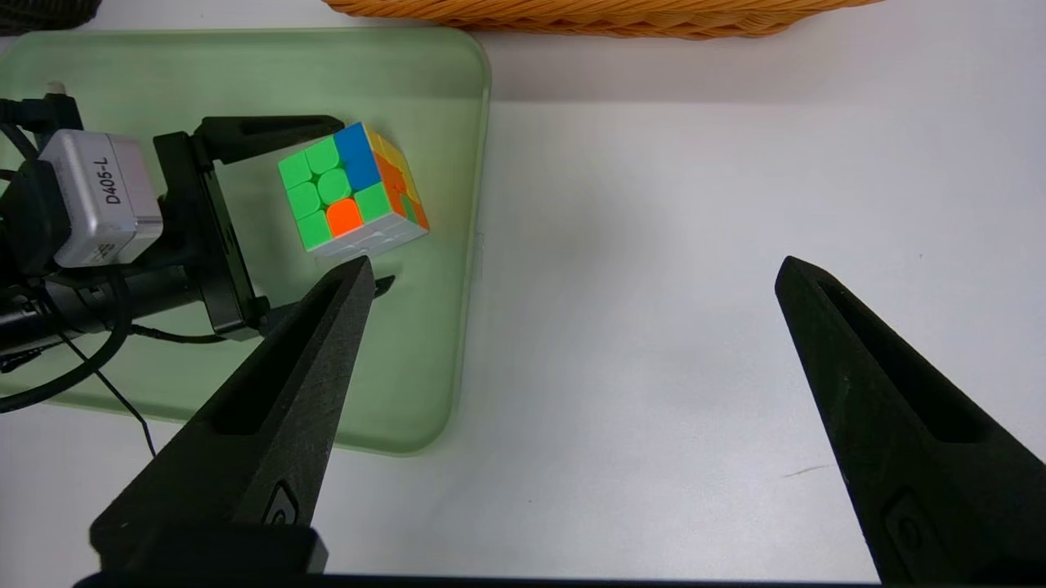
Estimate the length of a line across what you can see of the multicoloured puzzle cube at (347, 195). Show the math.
Real size ≈ 7.2 cm
Edge pixels: (293, 216), (409, 172)
Apparent size = √((409 - 293)² + (216 - 172)²) = 124 px
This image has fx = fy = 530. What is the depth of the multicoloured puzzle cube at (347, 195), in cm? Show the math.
Depth = focal length · real size / apparent size = 530 · 7.2 / 124 = 30.8 cm
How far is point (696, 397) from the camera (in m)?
0.301
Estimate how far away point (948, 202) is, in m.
0.288
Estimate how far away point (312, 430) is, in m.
0.086
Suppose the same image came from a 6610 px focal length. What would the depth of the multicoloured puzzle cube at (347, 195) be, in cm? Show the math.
Depth = focal length · real size / apparent size = 6610 · 7.2 / 124 = 383.8 cm
